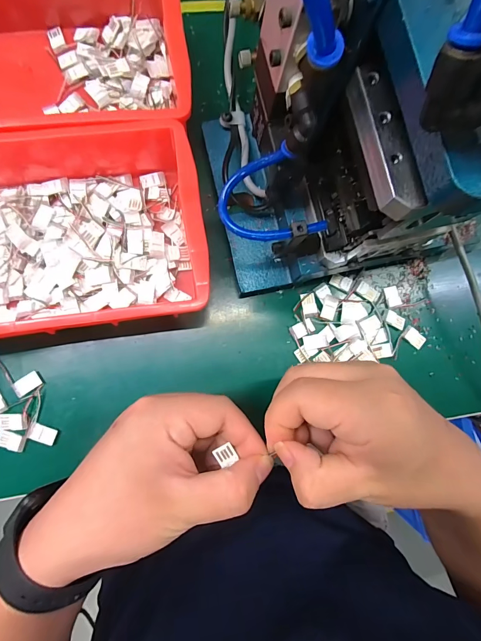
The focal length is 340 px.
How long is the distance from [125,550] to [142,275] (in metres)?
0.180

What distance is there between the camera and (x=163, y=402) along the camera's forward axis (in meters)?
0.187

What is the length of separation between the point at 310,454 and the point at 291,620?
15.2cm

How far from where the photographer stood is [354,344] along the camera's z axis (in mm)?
284

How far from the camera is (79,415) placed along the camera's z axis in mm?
263

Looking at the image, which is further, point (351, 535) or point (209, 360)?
point (351, 535)

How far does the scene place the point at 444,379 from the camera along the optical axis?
0.295 meters

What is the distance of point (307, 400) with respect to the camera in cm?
17.7

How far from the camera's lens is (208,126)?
0.911ft

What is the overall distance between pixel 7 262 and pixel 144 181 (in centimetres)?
12.0

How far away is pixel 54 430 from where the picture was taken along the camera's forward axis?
0.259 m

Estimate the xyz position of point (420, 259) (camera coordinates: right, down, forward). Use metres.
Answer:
(0.160, -0.054, 0.302)

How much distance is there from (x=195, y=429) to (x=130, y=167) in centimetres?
21.3

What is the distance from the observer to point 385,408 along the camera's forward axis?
164 mm

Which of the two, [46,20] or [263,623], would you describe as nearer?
[263,623]

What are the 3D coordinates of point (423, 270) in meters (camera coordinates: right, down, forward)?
(0.162, -0.044, 0.302)

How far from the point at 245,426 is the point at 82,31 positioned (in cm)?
33.3

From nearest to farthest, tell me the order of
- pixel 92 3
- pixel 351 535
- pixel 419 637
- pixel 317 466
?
pixel 317 466 < pixel 419 637 < pixel 92 3 < pixel 351 535

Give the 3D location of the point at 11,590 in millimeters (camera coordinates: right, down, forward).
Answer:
(-116, 137, 172)

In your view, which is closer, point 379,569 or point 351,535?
point 379,569

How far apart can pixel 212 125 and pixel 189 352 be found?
186 millimetres

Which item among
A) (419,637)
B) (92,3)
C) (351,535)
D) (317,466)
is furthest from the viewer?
(351,535)

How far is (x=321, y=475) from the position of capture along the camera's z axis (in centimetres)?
17.1
